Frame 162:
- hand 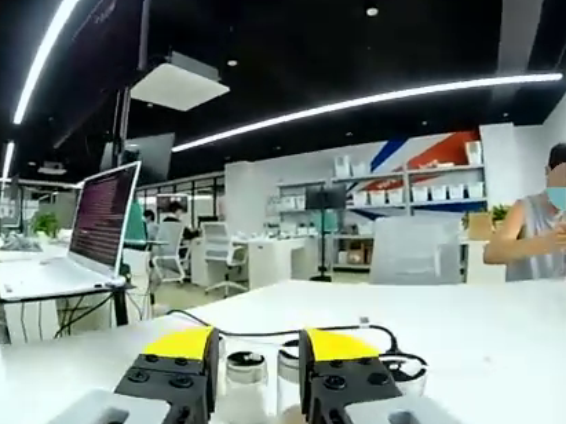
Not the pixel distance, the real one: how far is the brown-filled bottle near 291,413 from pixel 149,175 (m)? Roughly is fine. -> 1.9 m or so.
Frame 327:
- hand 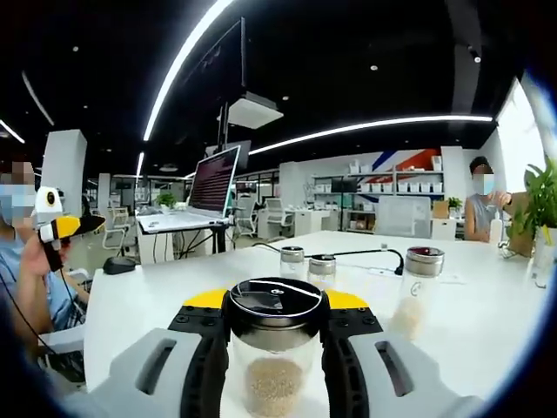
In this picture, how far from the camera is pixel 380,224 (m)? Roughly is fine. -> I'd say 1.2 m.
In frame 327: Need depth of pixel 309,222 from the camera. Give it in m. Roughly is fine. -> 3.5 m.
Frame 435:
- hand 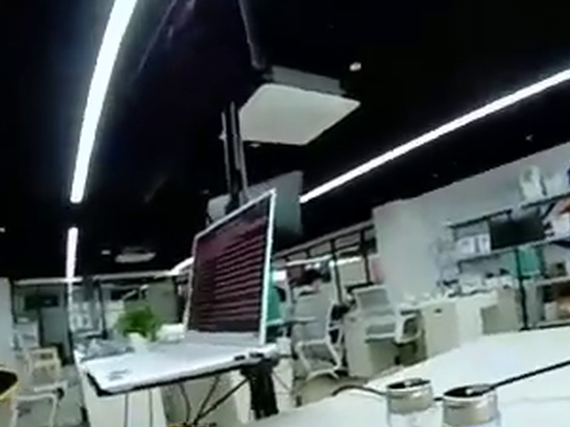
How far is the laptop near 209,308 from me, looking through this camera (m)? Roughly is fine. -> 0.8 m from the camera.
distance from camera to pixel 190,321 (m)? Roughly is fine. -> Depth: 0.8 m.
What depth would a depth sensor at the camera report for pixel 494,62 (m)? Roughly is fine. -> I'd estimate 3.3 m.
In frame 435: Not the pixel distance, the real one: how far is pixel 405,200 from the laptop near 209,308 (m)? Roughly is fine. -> Straight line: 5.3 m.
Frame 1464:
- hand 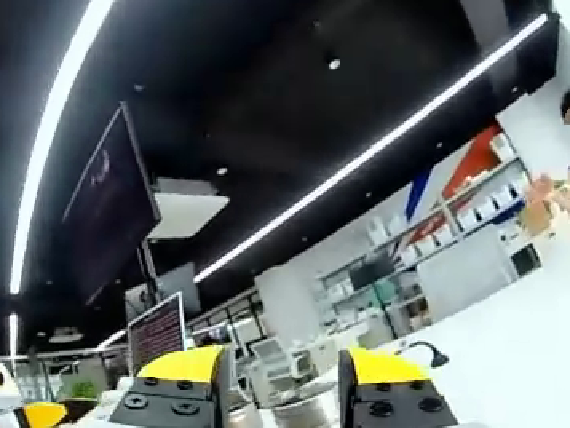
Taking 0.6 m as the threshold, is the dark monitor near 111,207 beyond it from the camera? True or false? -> True
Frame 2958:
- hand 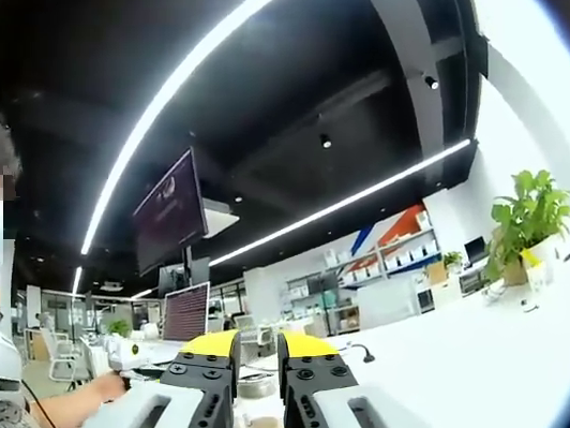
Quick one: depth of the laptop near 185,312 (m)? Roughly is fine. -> The depth is 0.8 m.
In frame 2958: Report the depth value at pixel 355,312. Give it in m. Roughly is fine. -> Its depth is about 5.0 m.
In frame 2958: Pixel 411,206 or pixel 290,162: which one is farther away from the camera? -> Pixel 411,206 is the more distant one.
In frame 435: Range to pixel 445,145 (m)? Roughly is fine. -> The camera is 5.0 m from pixel 445,145.
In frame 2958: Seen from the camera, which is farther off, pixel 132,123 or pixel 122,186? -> The more distant is pixel 122,186.
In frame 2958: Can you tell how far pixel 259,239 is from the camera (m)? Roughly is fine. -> 5.3 m from the camera.
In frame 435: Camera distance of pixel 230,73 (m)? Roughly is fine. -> The depth is 0.6 m.
